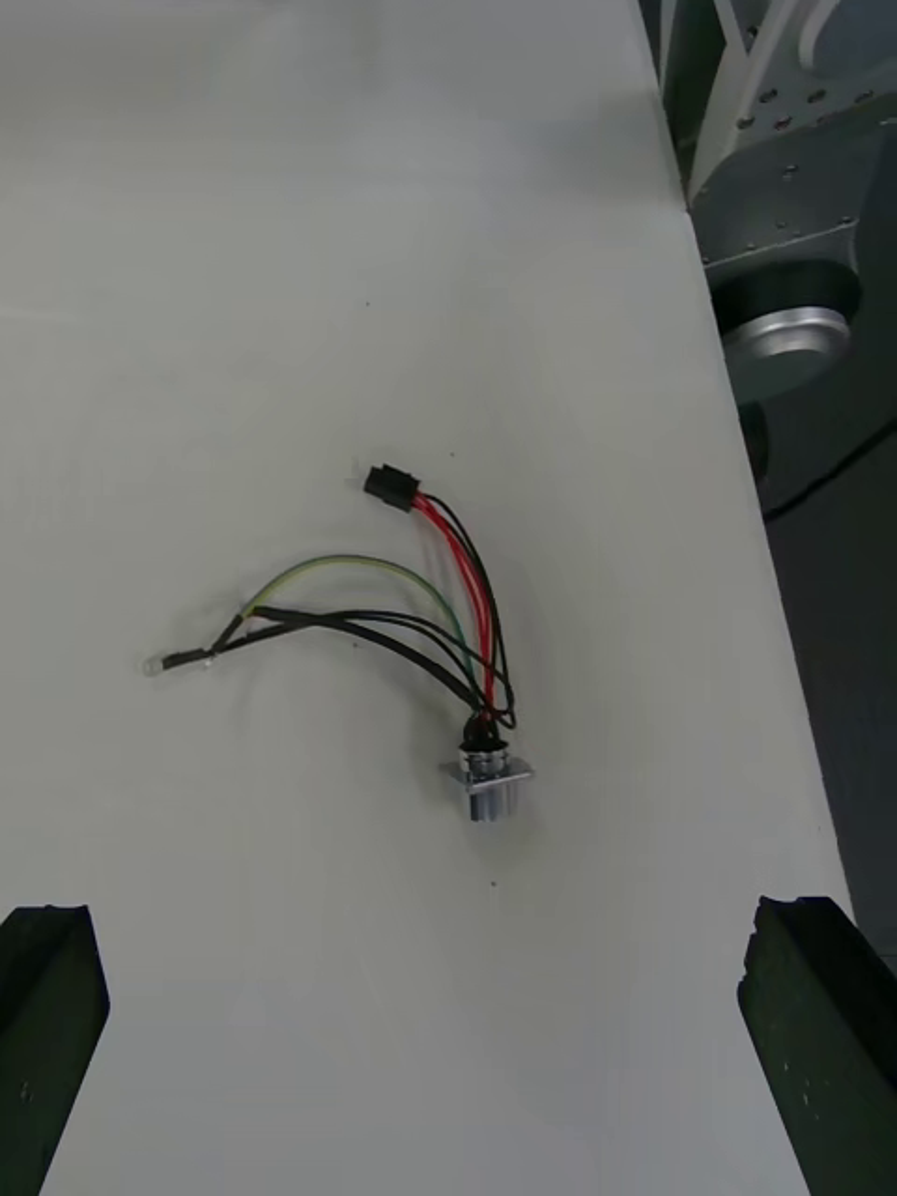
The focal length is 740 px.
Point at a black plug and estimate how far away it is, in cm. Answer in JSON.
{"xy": [391, 483], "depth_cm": 34.8}
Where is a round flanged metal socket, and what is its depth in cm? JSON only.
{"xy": [490, 774], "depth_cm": 30.0}
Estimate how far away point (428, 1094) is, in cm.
28.1
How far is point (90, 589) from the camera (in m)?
0.32
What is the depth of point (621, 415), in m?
0.39
